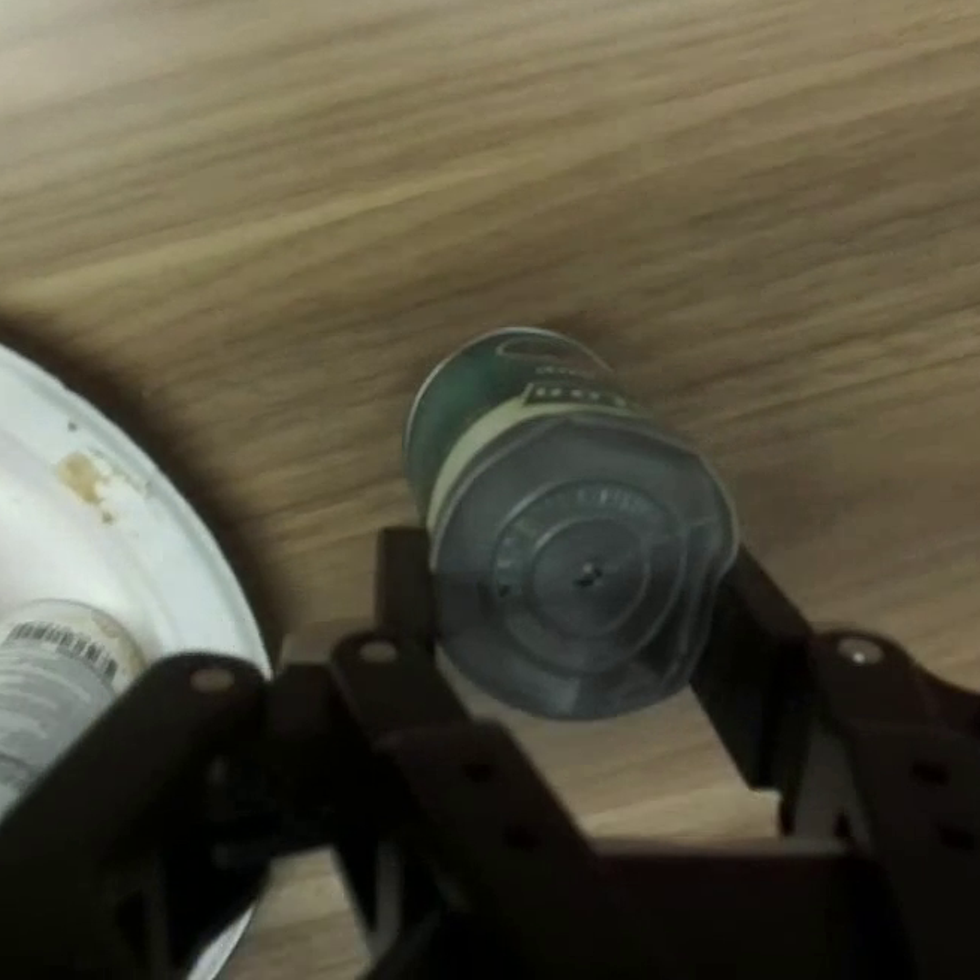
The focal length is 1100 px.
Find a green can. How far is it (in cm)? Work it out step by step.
Pixel: (577, 534)
Endpoints: (427, 549), (725, 489)
Apparent span = √((725 - 427)² + (549 - 489)²) = 304 px
Physical span ≈ 4.1 cm
Distance = focal length × physical span / apparent span = 1100 × 4.1 / 304 = 14.8 cm
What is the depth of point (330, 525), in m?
0.240
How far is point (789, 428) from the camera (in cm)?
23.2
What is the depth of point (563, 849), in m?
0.087
